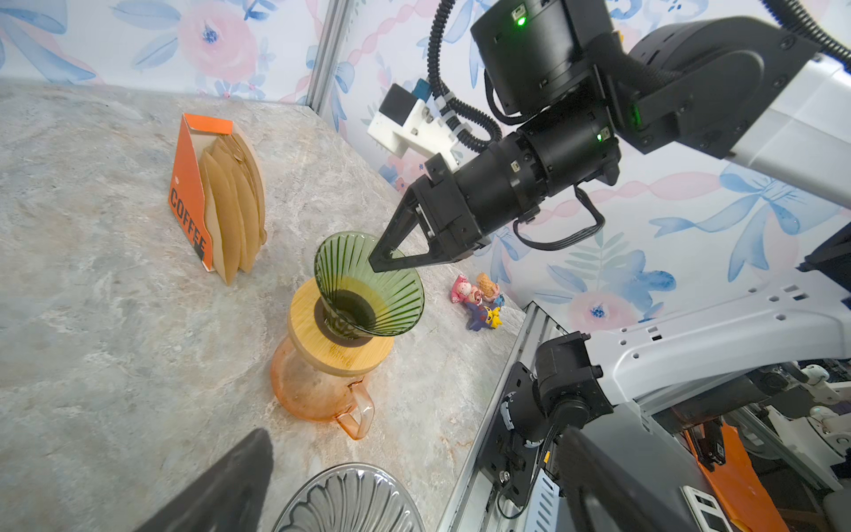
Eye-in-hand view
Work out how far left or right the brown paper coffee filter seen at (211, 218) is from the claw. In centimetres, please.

21.8cm to the left.

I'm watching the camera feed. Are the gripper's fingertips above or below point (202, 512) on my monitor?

Above.

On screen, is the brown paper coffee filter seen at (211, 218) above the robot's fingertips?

Yes.

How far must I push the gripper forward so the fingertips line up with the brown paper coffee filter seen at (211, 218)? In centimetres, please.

25.0cm.

